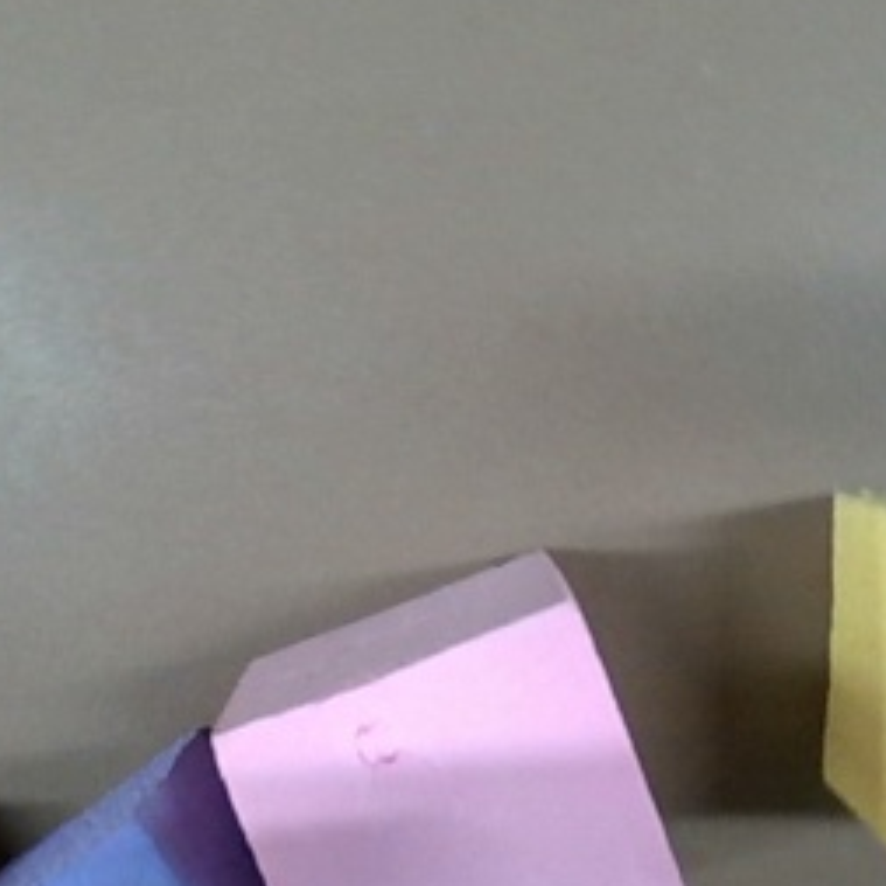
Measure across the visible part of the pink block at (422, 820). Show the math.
Actual span ≈ 6.3 cm
Endpoints: (266, 881), (629, 740)
Span in pixels = √((629 − 266)² + (881 − 740)²) = 389 px
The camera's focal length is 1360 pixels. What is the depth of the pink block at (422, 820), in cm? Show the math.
Distance = focal length × actual span / span in pixels = 1360 × 6.3 / 389 = 22.0 cm
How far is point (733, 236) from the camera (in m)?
0.264
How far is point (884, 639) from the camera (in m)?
0.242
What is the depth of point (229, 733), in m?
0.217
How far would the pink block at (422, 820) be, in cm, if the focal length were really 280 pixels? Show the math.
Distance = focal length × actual span / span in pixels = 280 × 6.3 / 389 = 4.5 cm
